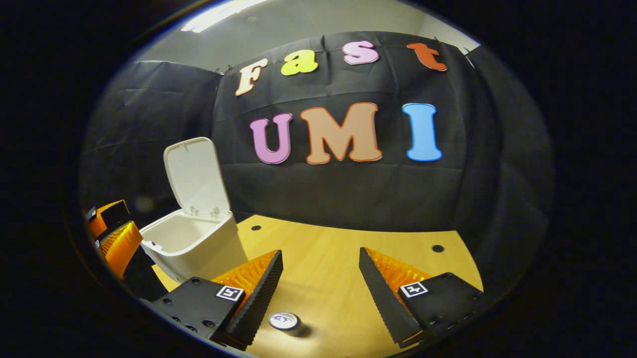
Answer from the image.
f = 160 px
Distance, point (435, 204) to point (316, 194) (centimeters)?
approximately 55.9 centimeters

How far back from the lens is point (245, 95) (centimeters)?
approximately 83.1 centimeters

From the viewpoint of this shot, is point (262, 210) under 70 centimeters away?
no

